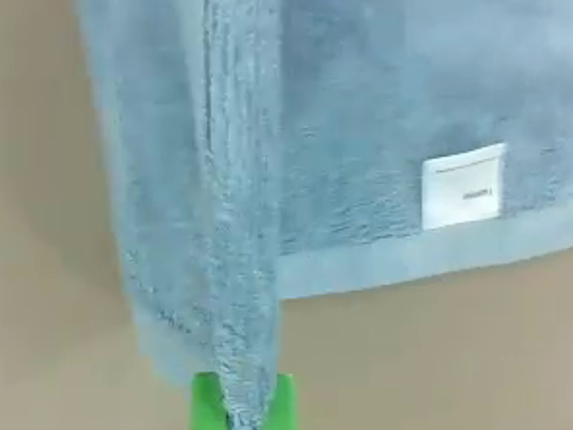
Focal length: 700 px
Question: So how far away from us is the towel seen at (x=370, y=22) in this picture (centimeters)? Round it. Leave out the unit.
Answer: 24

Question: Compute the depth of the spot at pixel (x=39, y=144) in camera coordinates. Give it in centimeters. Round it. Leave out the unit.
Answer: 24

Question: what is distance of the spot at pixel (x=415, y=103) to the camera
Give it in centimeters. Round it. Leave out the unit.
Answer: 26

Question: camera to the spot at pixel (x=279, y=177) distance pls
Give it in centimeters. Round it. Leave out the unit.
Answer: 26

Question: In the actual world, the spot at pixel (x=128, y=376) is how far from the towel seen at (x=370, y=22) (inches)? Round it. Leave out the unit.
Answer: 6

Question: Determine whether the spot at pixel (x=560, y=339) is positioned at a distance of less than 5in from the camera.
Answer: No.

